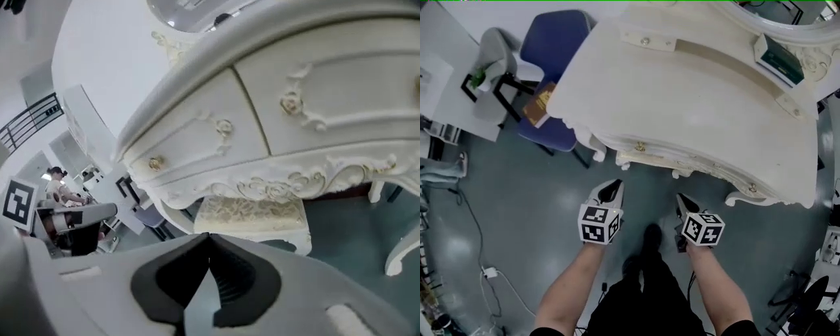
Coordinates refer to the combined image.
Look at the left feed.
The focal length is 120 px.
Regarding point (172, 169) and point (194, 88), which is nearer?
point (194, 88)

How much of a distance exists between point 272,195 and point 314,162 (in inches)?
3.17

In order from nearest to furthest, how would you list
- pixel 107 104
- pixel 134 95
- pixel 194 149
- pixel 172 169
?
pixel 194 149
pixel 172 169
pixel 134 95
pixel 107 104

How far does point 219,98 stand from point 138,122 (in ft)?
0.466

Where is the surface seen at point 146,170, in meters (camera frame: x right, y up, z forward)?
(-0.156, -0.005, 0.278)

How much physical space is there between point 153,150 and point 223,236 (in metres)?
0.204

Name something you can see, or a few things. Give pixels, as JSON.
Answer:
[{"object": "leg", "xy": [411, 239]}]

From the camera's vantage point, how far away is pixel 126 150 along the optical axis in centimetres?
26.1

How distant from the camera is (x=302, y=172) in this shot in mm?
135

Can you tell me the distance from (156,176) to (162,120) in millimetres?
143

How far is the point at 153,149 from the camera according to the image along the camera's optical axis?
228 mm

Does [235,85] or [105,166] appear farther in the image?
[105,166]

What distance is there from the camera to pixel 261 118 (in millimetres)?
130

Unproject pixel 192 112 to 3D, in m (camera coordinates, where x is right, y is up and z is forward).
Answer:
(-0.024, 0.075, 0.158)

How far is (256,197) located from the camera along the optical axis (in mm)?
199

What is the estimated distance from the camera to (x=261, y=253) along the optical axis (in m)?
0.066

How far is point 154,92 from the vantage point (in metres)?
0.140

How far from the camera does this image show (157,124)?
188 mm
